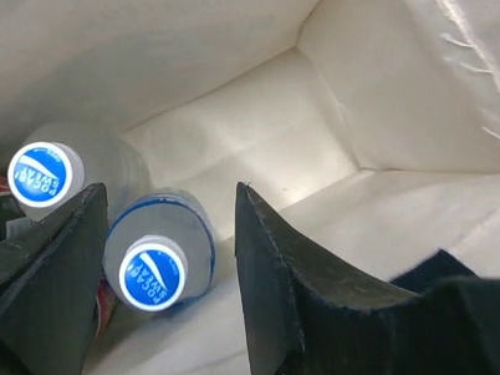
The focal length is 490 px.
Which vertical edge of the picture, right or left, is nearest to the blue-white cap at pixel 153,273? left
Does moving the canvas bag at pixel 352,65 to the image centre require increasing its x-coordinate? no
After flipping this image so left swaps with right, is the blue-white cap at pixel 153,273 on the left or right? right
